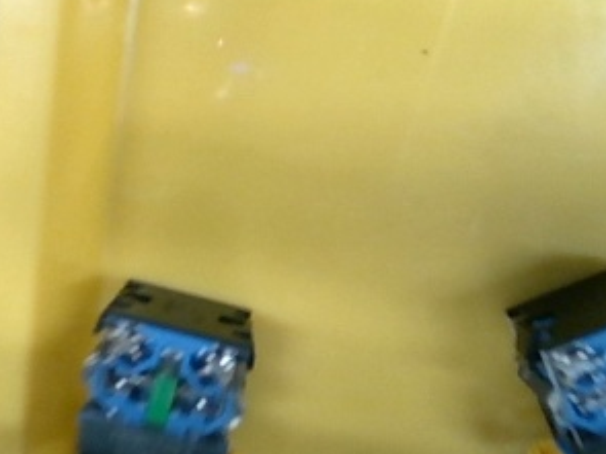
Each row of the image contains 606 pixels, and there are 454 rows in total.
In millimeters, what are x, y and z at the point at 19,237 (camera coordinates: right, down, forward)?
(-61, 2, 166)

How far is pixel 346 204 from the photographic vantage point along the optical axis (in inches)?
7.75

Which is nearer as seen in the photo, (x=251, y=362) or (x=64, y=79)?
(x=64, y=79)

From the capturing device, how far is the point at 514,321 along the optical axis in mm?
197

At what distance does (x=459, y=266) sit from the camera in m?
0.203

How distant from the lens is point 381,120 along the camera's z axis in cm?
19.2

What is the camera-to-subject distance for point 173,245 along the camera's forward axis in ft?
0.646

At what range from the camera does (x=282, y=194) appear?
19.5 centimetres

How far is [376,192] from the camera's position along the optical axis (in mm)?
197

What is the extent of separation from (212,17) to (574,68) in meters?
0.085

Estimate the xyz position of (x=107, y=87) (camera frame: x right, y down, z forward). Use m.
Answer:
(-0.046, -0.033, 0.181)

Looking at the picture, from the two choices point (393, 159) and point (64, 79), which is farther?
point (393, 159)

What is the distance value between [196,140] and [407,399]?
8.6cm

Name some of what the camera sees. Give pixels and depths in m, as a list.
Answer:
- yellow tray (354, 83): 0.190 m

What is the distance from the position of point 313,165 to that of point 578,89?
0.064 metres

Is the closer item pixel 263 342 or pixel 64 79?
pixel 64 79

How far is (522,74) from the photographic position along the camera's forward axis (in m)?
0.192

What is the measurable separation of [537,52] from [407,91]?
30 millimetres
